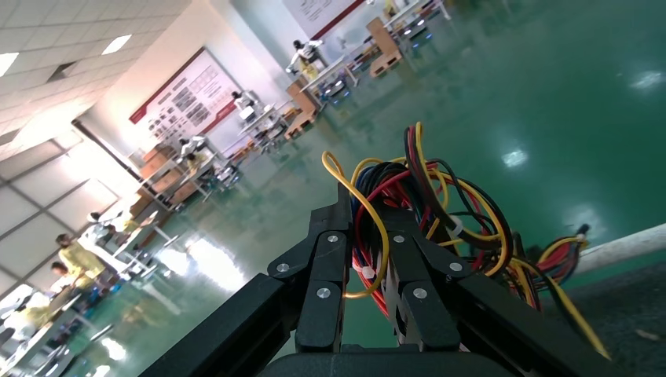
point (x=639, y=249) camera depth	0.440 metres
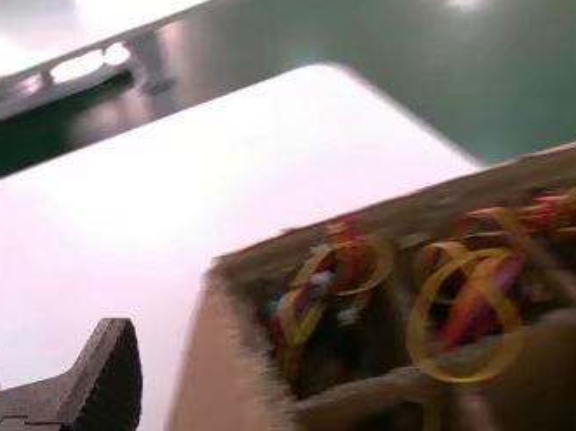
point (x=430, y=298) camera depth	0.396 metres
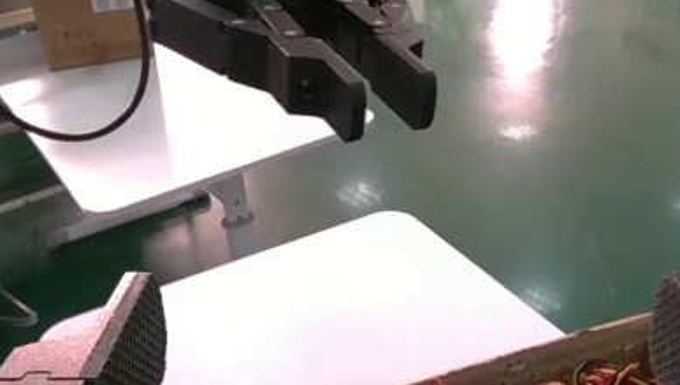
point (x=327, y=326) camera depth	1.018 metres
